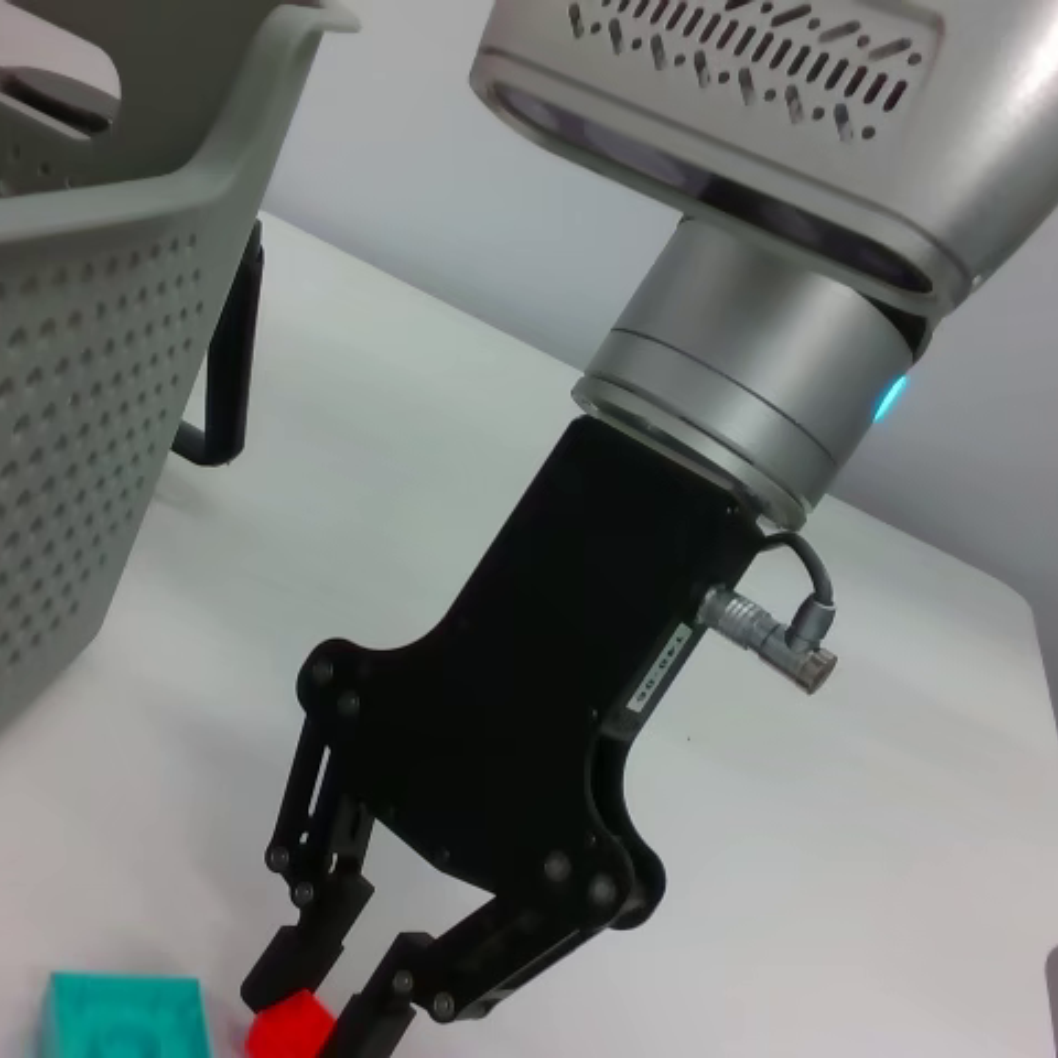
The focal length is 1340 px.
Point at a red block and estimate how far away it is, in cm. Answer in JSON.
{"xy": [294, 1026], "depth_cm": 27.6}
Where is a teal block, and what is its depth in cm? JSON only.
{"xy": [93, 1015], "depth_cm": 26.5}
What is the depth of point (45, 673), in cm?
34.7
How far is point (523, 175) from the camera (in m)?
0.877
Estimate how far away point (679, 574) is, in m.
0.242
